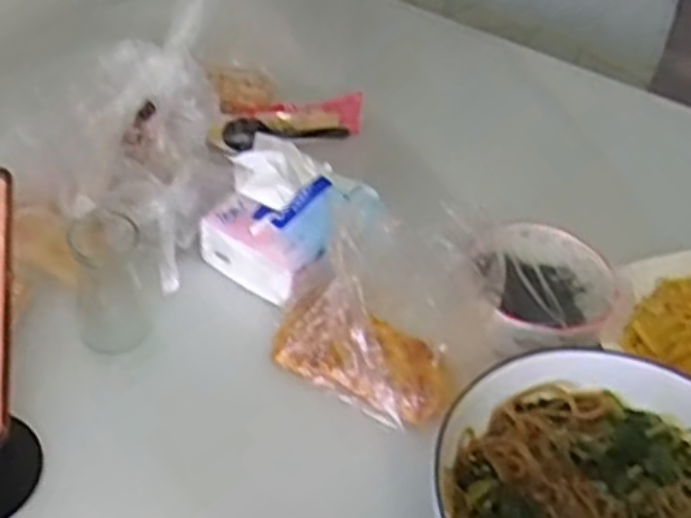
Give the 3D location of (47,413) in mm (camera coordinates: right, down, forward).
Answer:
(-216, 113, 613)

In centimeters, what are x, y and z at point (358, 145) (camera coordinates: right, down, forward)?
(1.4, -12.2, 93.8)

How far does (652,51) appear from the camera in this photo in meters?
1.27

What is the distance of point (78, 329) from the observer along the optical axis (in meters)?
0.64

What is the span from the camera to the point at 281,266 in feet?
2.18

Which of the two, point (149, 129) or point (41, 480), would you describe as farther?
point (149, 129)

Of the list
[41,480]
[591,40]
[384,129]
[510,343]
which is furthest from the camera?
[591,40]

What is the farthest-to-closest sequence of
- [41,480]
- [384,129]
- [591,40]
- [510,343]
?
[591,40], [384,129], [510,343], [41,480]

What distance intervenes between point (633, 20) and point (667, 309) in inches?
27.47

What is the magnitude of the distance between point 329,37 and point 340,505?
1.920ft

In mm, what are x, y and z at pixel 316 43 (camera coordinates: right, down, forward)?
(-35, -251, 1020)

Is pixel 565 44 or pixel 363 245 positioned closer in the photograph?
pixel 363 245

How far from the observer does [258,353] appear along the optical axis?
0.65 metres

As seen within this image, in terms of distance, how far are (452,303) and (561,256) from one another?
10.5cm

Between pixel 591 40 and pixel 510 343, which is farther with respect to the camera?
pixel 591 40

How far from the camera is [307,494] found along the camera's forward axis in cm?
62.0

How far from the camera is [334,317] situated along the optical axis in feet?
2.03

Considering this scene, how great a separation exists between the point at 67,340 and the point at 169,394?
8.8 centimetres

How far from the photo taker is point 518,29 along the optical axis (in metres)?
1.30

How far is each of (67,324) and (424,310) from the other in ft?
0.91

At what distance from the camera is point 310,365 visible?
2.094ft

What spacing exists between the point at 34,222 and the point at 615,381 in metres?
0.44

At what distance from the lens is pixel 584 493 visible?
0.56 metres
